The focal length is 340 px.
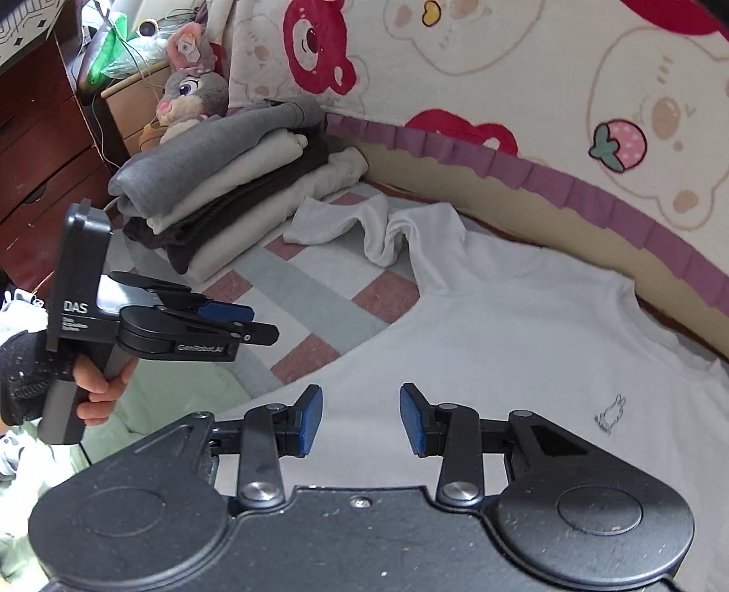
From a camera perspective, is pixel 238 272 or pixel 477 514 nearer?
pixel 477 514

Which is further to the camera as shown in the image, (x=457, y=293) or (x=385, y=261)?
(x=385, y=261)

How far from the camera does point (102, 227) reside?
0.142 meters

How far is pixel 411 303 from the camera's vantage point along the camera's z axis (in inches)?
16.18

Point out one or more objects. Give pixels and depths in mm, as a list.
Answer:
- white long-sleeved shirt (501,337): 345 mm
- green quilt (151,391): 362 mm
- plush toy (191,95): 624 mm

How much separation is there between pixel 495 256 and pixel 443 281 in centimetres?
9.2

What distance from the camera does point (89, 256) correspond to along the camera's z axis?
14.2cm

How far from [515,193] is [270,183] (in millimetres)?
381

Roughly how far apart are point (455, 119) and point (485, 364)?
337 mm

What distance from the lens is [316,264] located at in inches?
19.10

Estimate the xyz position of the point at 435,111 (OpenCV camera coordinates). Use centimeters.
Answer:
(11.1, -29.8, 42.2)

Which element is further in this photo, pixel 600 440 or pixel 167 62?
pixel 167 62

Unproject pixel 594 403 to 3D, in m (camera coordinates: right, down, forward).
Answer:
(0.238, 0.089, 0.275)

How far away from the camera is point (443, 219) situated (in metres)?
0.463

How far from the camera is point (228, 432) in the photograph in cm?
8.7

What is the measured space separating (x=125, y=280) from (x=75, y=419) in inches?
4.88

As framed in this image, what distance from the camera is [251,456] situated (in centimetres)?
6.8

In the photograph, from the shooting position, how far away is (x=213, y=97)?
0.647 metres
